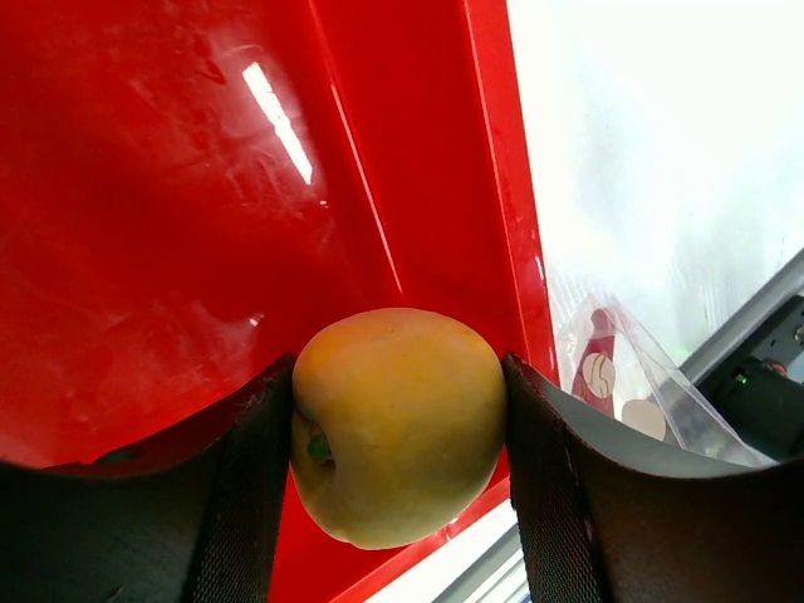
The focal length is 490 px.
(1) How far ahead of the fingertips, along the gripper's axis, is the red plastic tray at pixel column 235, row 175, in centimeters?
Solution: About 5.9 cm, forward only.
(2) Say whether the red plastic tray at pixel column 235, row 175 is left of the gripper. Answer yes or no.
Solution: Yes.
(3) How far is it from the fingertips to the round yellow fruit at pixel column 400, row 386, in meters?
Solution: Around 0.035 m to the round yellow fruit at pixel column 400, row 386.
